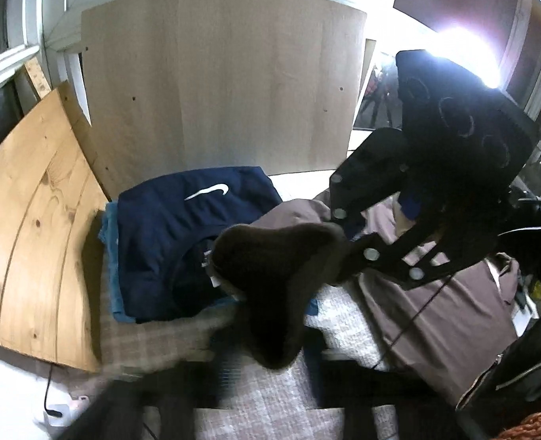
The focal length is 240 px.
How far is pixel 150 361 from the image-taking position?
261 mm

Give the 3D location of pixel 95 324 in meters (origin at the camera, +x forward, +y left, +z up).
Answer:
(0.268, 0.261, -0.147)

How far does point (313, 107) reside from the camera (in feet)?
1.533

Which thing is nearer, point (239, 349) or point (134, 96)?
point (239, 349)

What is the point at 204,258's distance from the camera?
0.313 metres

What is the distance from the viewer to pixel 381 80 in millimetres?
567

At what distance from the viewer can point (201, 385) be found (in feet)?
0.258

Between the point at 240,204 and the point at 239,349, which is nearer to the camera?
the point at 239,349

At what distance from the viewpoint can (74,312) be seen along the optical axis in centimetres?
23.2

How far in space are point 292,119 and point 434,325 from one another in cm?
48.4

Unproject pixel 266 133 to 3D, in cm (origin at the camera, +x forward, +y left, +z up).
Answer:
(48.1, 0.8, 17.8)

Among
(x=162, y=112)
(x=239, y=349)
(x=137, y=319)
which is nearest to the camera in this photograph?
(x=239, y=349)

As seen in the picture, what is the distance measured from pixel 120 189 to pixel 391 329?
571 mm

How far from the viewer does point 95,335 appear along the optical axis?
25.6 centimetres

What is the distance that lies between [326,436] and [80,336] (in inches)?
14.34

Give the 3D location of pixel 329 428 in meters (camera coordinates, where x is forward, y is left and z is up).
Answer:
(0.234, -0.082, -0.281)

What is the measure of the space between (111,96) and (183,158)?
19.8cm

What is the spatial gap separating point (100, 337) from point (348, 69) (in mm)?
657

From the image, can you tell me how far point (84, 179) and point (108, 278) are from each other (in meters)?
0.188

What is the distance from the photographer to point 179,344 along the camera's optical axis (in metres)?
0.285

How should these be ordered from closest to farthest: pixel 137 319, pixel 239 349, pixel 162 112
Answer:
pixel 239 349
pixel 137 319
pixel 162 112

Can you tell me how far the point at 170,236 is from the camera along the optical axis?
32.5cm
